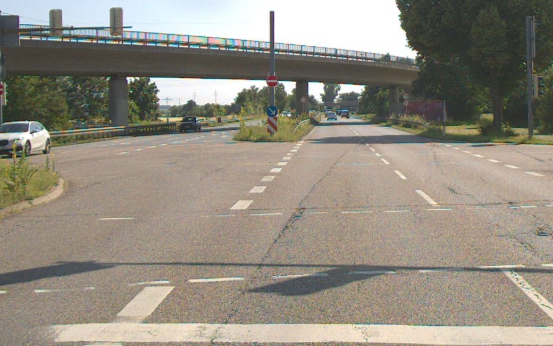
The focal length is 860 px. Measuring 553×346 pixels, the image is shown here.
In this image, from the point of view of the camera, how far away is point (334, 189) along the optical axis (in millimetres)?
17306

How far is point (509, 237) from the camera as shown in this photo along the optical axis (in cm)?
1057

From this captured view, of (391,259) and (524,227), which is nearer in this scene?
(391,259)

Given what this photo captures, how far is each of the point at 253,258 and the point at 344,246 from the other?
130 centimetres

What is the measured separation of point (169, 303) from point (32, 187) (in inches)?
383

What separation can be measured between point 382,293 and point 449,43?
168ft

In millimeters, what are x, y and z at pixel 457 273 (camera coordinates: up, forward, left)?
(-924, 8242, -1746)

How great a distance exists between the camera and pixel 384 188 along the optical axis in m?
17.5

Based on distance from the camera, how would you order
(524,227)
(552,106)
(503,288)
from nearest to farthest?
(503,288) → (524,227) → (552,106)

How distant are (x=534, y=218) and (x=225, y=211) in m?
4.71

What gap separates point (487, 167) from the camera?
23.9 metres

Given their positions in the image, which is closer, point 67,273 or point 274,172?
point 67,273

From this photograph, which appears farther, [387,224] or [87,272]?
[387,224]

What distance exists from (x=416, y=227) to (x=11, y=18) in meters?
36.8

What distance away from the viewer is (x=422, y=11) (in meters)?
53.4

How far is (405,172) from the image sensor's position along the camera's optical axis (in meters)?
22.1

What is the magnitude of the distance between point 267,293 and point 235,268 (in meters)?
1.24

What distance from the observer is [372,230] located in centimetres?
1132

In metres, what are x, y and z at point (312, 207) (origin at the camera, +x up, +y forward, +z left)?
(-0.53, 13.93, -0.59)

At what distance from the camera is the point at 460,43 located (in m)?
54.9

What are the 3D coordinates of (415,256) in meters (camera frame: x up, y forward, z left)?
(-0.85, 9.16, -1.48)

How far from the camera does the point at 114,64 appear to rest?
7268 centimetres

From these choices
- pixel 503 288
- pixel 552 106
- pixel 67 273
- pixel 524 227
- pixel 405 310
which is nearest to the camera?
pixel 405 310
